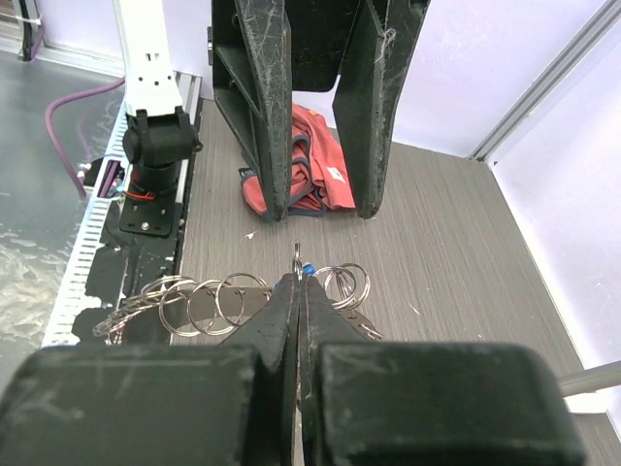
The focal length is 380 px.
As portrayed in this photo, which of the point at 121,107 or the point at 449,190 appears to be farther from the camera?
the point at 449,190

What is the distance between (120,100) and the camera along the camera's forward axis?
67.6 cm

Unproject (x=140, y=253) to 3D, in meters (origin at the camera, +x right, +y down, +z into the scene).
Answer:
(-0.228, 0.023, 0.524)

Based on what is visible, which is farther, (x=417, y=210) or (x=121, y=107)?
(x=417, y=210)

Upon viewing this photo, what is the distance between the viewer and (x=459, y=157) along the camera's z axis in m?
0.937

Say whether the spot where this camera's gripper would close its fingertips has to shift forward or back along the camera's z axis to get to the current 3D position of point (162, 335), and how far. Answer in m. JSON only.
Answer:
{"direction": "forward", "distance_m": 0.320}

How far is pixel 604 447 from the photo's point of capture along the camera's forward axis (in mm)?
586

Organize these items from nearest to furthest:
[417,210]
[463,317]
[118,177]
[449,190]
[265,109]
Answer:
[265,109] < [118,177] < [463,317] < [417,210] < [449,190]

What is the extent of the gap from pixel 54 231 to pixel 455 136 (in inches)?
34.46

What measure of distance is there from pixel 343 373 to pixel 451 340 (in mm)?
641

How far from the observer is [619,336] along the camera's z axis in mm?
643

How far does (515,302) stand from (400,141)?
465 millimetres

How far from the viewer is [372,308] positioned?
0.597 metres

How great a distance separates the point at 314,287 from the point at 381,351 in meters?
0.091

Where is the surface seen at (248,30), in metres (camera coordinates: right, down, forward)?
(-0.019, -0.069, 0.127)

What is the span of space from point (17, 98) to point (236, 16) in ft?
2.131

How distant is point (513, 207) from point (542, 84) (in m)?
0.272

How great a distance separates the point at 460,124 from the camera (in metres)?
0.924

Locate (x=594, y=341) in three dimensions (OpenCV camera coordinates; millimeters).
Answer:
(522, 187, 681)

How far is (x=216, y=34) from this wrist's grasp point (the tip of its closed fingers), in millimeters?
107

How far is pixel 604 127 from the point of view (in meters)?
0.713

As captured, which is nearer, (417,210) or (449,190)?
(417,210)

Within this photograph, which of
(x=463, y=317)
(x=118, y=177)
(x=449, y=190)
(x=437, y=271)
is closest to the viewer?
(x=118, y=177)

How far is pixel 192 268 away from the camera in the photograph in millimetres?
539

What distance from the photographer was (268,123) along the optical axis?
0.443 ft

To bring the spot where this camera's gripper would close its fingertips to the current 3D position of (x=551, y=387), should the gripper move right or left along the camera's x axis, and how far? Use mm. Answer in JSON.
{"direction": "right", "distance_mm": 23}

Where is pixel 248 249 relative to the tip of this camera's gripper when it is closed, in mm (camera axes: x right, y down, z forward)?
(-84, 0, 438)
